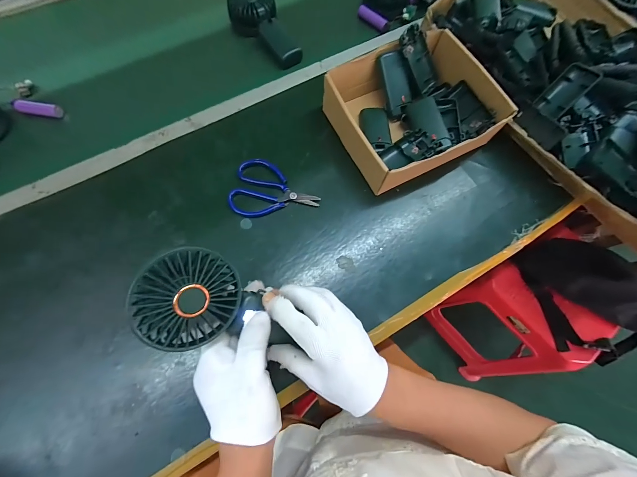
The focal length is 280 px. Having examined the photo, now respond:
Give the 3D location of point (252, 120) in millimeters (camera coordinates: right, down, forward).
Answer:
(-103, -187, 435)

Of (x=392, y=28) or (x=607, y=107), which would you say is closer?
(x=607, y=107)

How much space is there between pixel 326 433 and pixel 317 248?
0.255 meters

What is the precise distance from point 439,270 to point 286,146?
290mm

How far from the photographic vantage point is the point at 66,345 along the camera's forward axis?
32.9cm

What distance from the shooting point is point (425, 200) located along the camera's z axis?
40.8cm

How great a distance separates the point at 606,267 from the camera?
1.978 ft

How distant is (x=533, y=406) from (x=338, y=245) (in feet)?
4.392

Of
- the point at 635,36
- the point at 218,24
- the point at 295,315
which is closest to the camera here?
the point at 295,315

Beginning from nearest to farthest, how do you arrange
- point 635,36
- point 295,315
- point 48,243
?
1. point 295,315
2. point 48,243
3. point 635,36

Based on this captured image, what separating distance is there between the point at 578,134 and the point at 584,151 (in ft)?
0.092

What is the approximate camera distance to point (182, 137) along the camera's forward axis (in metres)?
0.433

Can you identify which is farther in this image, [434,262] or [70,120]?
[70,120]

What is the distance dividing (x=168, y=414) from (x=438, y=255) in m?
0.390

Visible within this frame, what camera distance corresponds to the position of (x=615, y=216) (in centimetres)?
36.7

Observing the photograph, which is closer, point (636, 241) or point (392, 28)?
point (636, 241)

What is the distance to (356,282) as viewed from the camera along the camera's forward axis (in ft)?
1.209

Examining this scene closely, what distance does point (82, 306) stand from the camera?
13.65 inches

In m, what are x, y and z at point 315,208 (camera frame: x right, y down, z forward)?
(-0.004, -0.044, 0.398)

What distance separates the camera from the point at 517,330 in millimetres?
645

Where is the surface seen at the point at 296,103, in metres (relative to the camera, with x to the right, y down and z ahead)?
(-0.035, -0.220, 0.449)

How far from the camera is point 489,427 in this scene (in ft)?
0.995

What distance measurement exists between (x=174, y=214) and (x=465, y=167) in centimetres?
44.2
